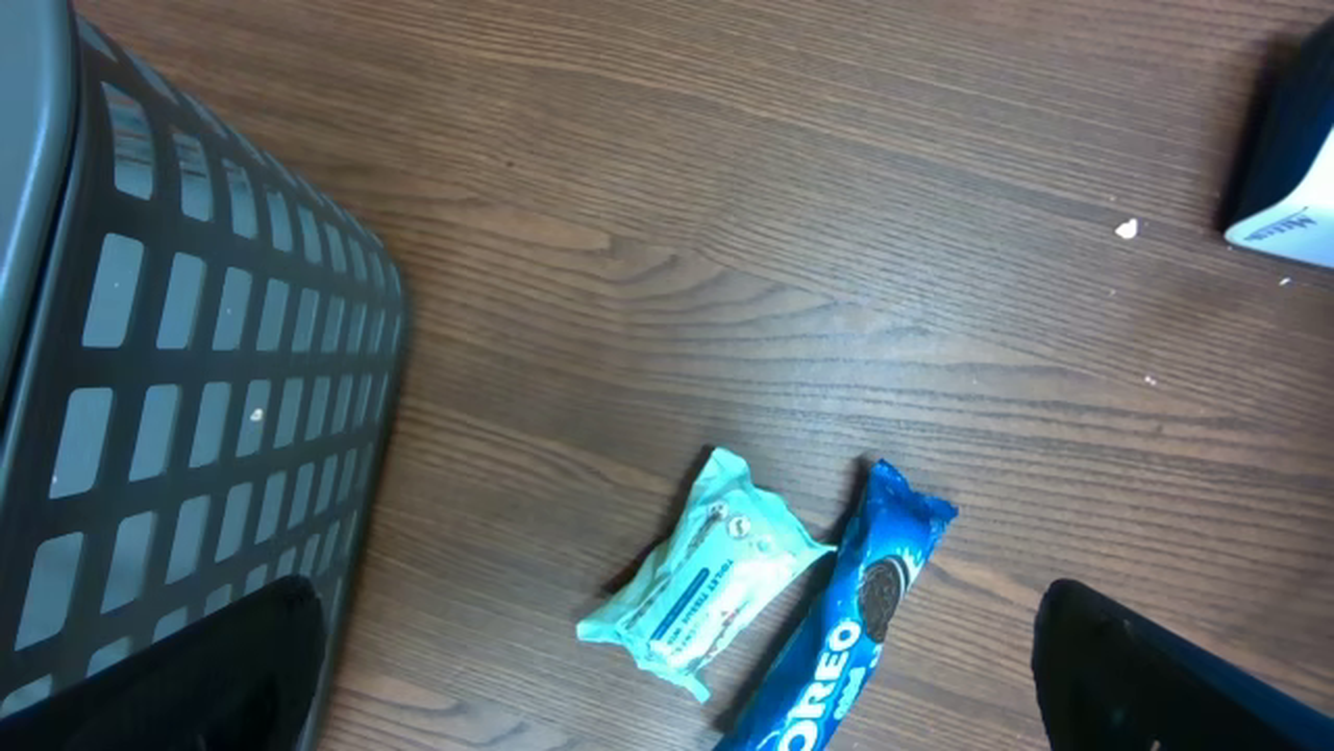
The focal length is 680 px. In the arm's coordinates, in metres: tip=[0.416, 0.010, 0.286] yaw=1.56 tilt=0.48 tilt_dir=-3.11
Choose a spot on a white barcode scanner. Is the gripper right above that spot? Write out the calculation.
White barcode scanner: at (1285, 195)
Going straight down, the gripper lands at: (679, 447)
Offset right in the image ≈ 0.293 m
Offset up in the image ≈ 0.129 m
Image right, in the arm's axes = (cos(yaw), sin(yaw)) = (cos(1.56), sin(1.56)) = (0.011, 1.000)
Image up, in the arm's axes = (-sin(yaw), cos(yaw)) = (-1.000, 0.011)
Move = offset right × image right + offset up × image up = 0.293 × (0.011, 1.000) + 0.129 × (-1.000, 0.011) = (-0.126, 0.294) m
Goal = tip + move = (0.416, 0.010) + (-0.126, 0.294) = (0.290, 0.304) m
Length of the move = √((-0.126)² + 0.294²) = 0.320 m
Lined up (within 0.02 m)? 0.320 ≥ 0.02, so no
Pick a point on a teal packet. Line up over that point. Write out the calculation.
Teal packet: at (738, 549)
Going straight down, the gripper lands at: (679, 447)
Offset right in the image ≈ 0.032 m
Offset up in the image ≈ -0.052 m
Image right, in the arm's axes = (cos(yaw), sin(yaw)) = (cos(1.56), sin(1.56)) = (0.011, 1.000)
Image up, in the arm's axes = (-sin(yaw), cos(yaw)) = (-1.000, 0.011)
Move = offset right × image right + offset up × image up = 0.032 × (0.011, 1.000) + (-0.052) × (-1.000, 0.011) = (0.052, 0.031) m
Goal = tip + move = (0.416, 0.010) + (0.052, 0.031) = (0.468, 0.041) m
Length of the move = √(0.052² + 0.031²) = 0.061 m
Lined up before the move (within 0.02 m)? 0.061 ≥ 0.02, so no
